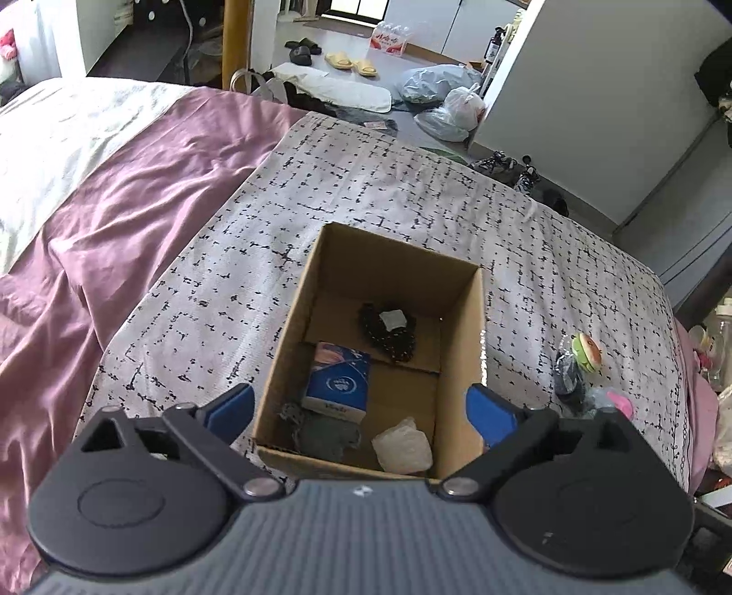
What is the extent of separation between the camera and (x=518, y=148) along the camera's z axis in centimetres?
130.2

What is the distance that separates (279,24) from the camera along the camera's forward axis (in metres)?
1.96

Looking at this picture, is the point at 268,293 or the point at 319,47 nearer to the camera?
the point at 268,293

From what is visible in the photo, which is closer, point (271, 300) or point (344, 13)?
point (271, 300)

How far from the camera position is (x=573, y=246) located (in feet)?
1.70

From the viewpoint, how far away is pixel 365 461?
0.28m

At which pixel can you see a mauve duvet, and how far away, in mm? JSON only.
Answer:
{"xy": [137, 206], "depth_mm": 381}

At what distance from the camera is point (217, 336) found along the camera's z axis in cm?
31.2

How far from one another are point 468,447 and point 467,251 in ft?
0.97

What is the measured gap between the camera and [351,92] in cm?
144.8

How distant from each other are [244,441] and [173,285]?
18.7cm

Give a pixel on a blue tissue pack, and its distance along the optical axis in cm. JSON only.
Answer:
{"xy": [339, 380], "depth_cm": 27.6}

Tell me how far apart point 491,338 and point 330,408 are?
0.22 m

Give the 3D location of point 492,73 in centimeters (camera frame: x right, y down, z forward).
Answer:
(62.3, -110.0, 125.3)

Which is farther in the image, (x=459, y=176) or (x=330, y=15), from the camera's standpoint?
(x=330, y=15)

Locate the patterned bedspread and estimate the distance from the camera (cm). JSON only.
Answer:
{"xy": [320, 192], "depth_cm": 46.3}

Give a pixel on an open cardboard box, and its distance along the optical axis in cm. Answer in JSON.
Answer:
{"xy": [462, 321], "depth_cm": 31.0}

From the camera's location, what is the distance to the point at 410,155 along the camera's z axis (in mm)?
525

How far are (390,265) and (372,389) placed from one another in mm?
119

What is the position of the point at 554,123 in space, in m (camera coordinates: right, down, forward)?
(0.828, -0.779, 1.130)

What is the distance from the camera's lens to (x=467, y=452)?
0.23 metres
